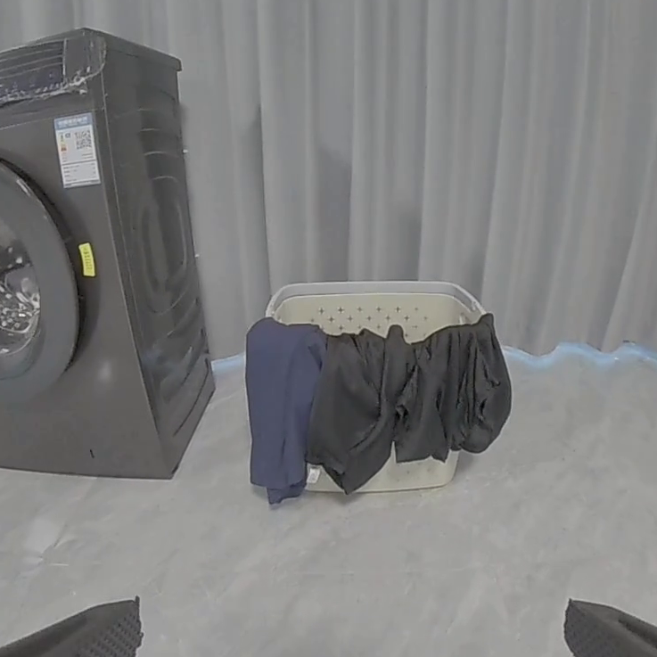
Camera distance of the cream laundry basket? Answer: 97.2 cm
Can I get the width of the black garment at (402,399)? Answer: 22.3 cm
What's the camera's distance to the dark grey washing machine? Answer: 59.7 cm
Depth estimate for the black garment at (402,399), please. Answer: 73.0 cm
